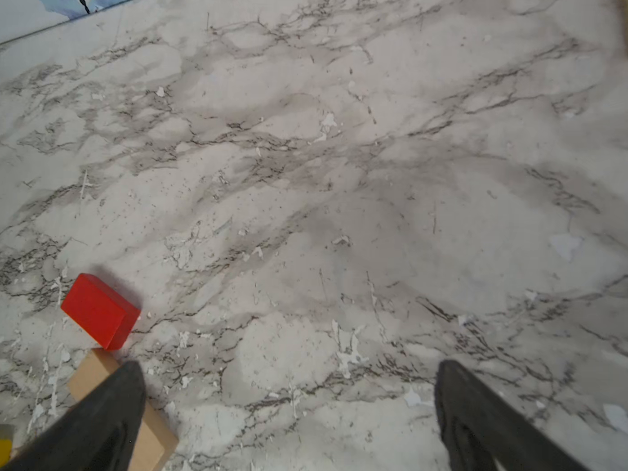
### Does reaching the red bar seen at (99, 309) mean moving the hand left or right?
left

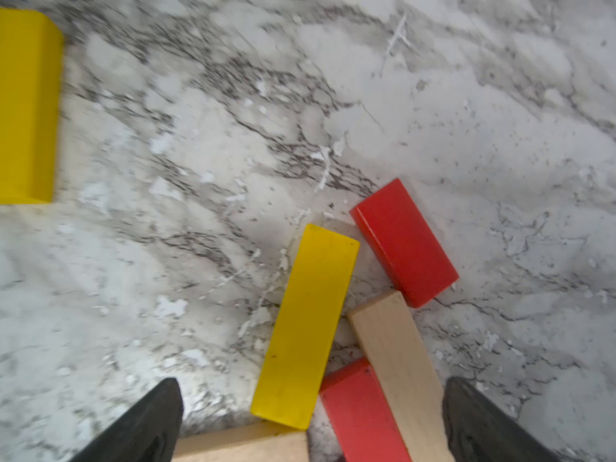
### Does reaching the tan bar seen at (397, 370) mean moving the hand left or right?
right

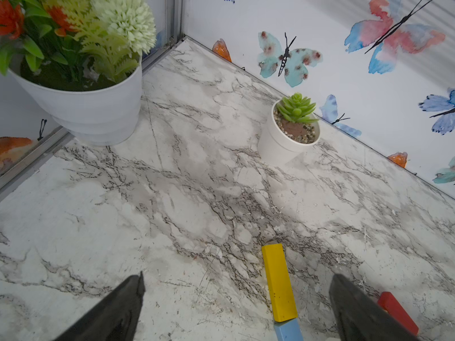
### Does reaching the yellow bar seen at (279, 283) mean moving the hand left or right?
right

